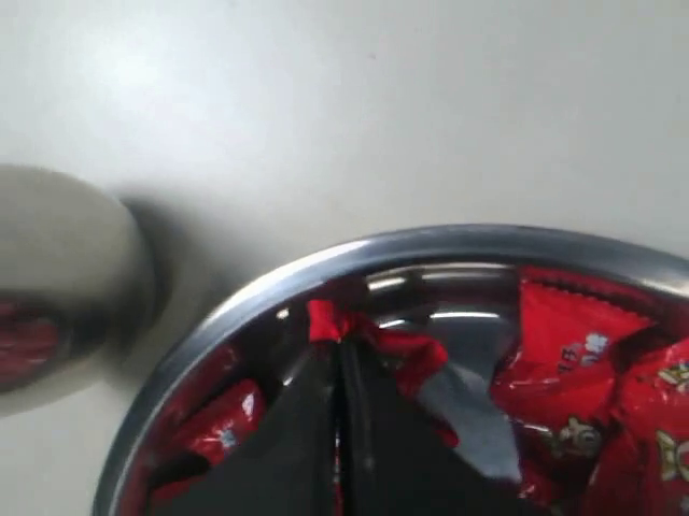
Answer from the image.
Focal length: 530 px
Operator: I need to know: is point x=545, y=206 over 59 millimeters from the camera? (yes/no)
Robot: yes
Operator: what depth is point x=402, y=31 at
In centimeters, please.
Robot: The depth is 15.4 centimeters.
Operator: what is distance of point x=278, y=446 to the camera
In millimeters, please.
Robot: Roughly 75 millimeters from the viewpoint.
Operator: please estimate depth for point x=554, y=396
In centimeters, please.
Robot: I'd estimate 12.6 centimeters.
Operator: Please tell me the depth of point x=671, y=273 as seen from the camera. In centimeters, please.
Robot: Looks like 10.4 centimeters.
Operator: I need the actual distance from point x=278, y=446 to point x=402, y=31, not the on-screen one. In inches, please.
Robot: Somewhere around 4.8 inches.
